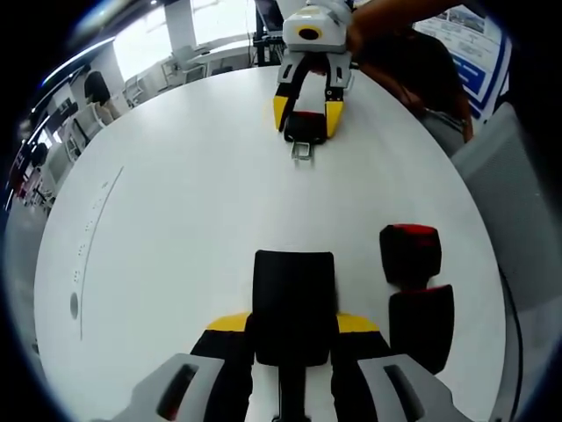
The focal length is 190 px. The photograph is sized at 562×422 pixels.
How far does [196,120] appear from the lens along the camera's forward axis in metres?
0.261

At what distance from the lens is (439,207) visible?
0.538 ft

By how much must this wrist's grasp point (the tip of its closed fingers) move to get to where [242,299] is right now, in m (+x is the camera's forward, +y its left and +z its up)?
(0.013, 0.038, 0.001)

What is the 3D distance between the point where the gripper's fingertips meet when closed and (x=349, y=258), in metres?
0.060

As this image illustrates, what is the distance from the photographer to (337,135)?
0.715ft

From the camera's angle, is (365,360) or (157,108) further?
(157,108)

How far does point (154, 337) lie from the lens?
4.25 inches

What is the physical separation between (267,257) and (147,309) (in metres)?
0.129

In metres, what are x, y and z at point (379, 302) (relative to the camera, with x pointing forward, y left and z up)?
(0.123, -0.071, -0.062)

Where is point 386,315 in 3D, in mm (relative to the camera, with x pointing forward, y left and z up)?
(118, -77, -72)

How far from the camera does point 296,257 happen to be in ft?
0.374

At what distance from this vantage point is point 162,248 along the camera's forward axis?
5.84 inches

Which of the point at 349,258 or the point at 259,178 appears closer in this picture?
the point at 349,258

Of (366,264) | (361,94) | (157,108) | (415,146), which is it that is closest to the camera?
(366,264)

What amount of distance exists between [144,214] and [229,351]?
0.189m

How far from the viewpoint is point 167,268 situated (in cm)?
13.9

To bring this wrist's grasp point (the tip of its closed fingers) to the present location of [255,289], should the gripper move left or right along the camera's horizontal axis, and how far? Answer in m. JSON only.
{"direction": "left", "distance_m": 0.023}

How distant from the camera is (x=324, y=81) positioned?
336mm

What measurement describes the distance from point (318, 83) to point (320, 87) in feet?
0.082

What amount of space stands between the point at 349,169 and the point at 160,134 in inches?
13.02

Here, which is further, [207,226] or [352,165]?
[352,165]

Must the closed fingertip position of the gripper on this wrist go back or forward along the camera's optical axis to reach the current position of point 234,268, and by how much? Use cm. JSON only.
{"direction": "forward", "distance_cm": 2.5}

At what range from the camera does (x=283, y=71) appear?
0.191 meters

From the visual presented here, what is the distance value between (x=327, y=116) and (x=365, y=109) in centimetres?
13.3

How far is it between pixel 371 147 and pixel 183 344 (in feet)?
0.952

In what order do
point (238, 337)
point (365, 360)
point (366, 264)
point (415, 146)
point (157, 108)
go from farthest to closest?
1. point (157, 108)
2. point (415, 146)
3. point (366, 264)
4. point (238, 337)
5. point (365, 360)

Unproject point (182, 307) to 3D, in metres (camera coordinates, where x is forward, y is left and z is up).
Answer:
(0.124, 0.088, -0.069)
